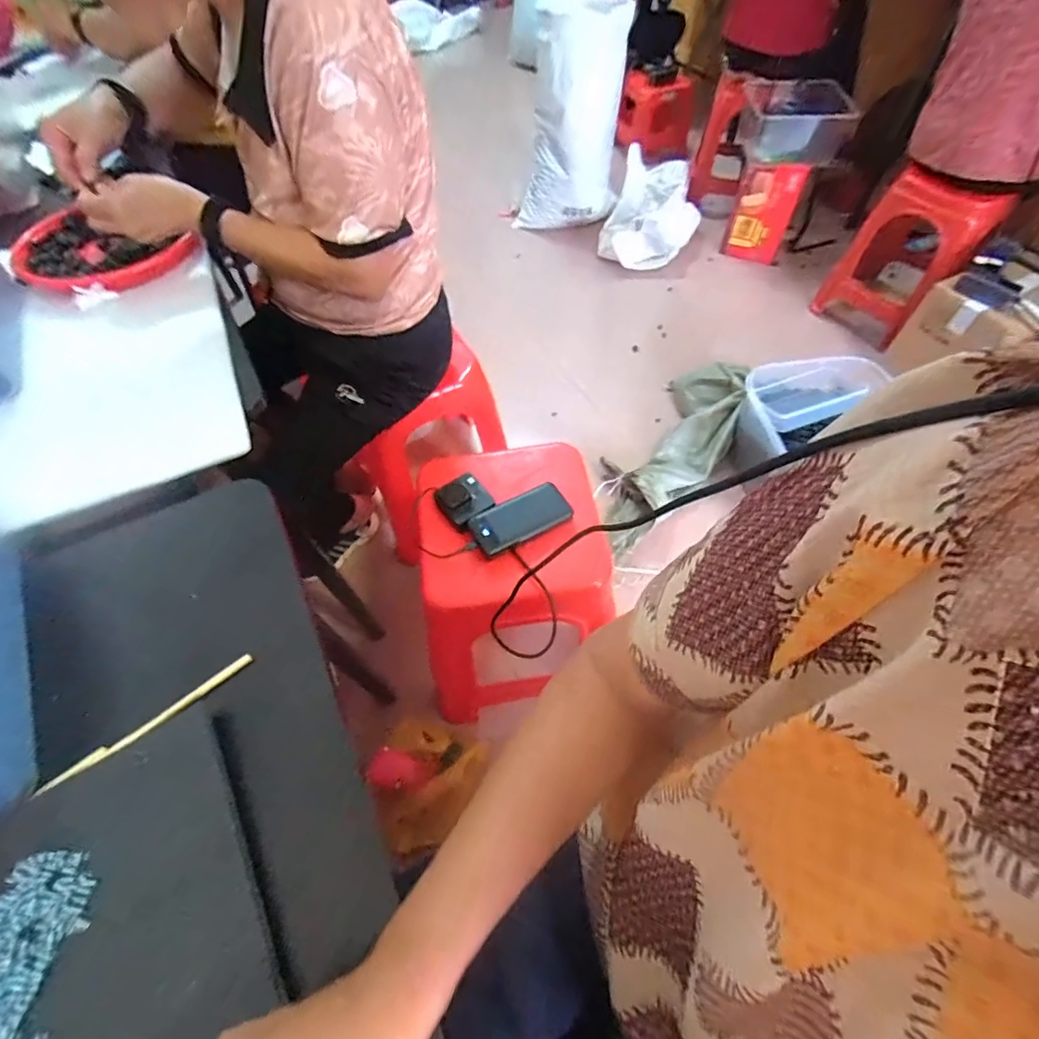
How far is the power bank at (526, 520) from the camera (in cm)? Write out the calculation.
Opposite edges: (474, 541), (564, 498)
Actual size ~ 15.3 cm
Size in the image = sqrt((564 - 474)**2 + (541 - 498)**2) = 100 px
Focal length ~ 500 px
Distance from the camera = focal length * actual size / size in the image = 500 * 15.3 / 100 = 76.5 cm
